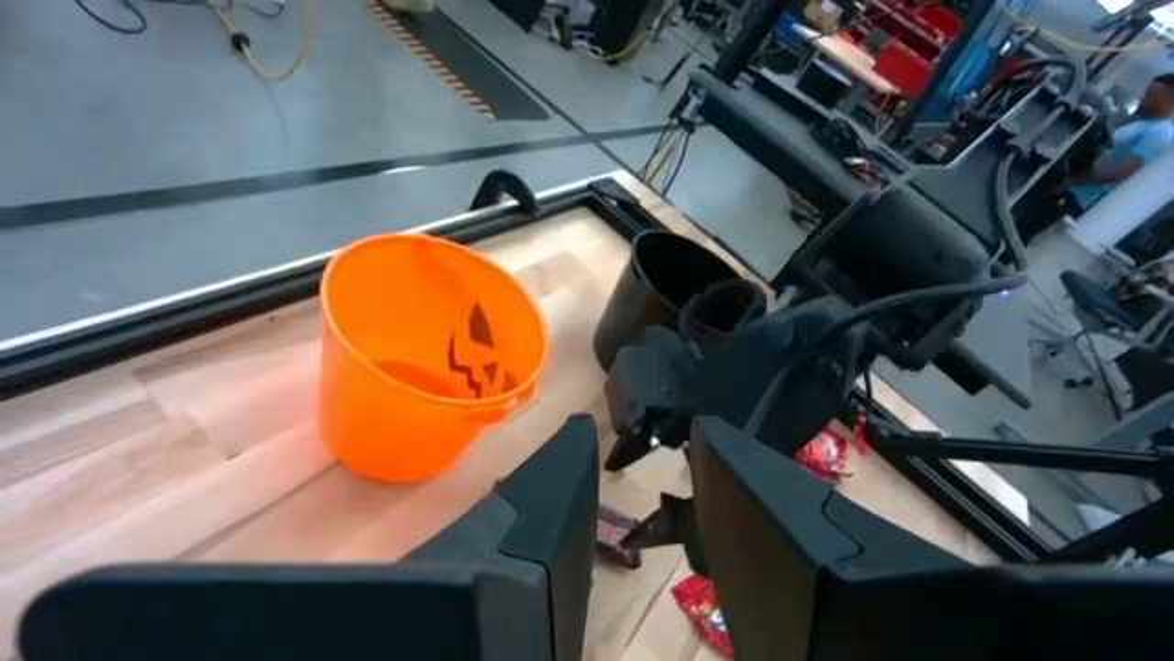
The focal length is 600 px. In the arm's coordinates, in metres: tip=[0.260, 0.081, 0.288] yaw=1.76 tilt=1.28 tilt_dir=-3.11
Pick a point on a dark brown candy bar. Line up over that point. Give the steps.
Dark brown candy bar: pixel (617, 557)
Spot straight below the gripper: below the image
Gap right in the image ≈ 0.157 m
Gap up in the image ≈ 0.170 m
Image right, in the arm's axes = (cos(yaw), sin(yaw)) = (cos(1.76), sin(1.76)) = (-0.188, 0.982)
Image up, in the arm's axes = (-sin(yaw), cos(yaw)) = (-0.982, -0.188)
Move = gap right × image right + gap up × image up = 0.157 × (-0.188, 0.982) + 0.170 × (-0.982, -0.188) = (-0.196, 0.122) m
Target = tip + move = (0.260, 0.081) + (-0.196, 0.122) = (0.064, 0.203) m
Length of the move = √((-0.196)² + 0.122²) = 0.231 m
Lined up to begin with (within 0.02 m)? 0.231 ≥ 0.02, so no
